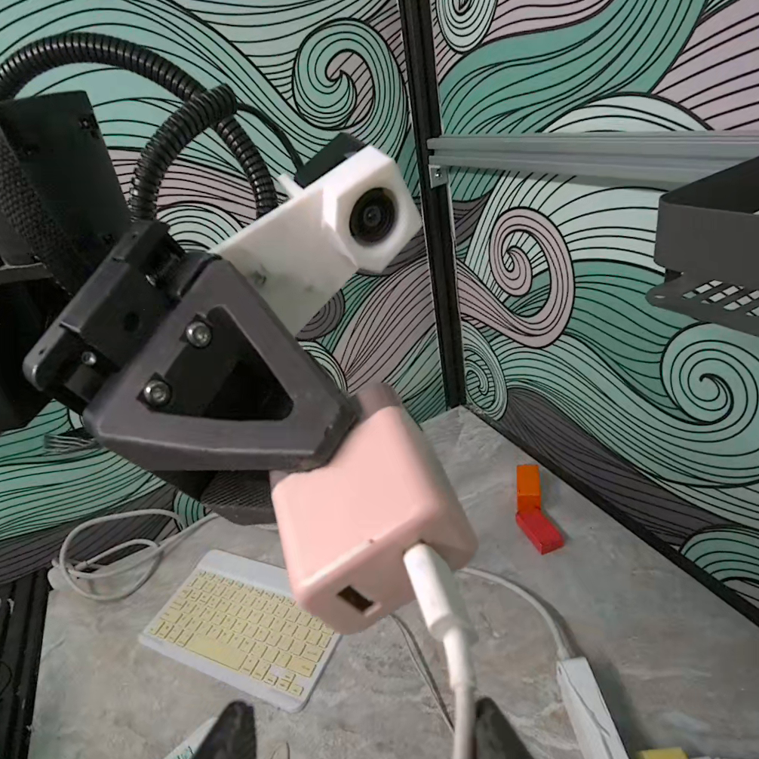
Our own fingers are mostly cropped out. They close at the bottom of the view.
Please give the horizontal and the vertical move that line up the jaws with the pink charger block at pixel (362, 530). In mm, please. 3 mm to the right, 20 mm up.
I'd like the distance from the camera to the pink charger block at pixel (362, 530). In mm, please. ~114 mm.
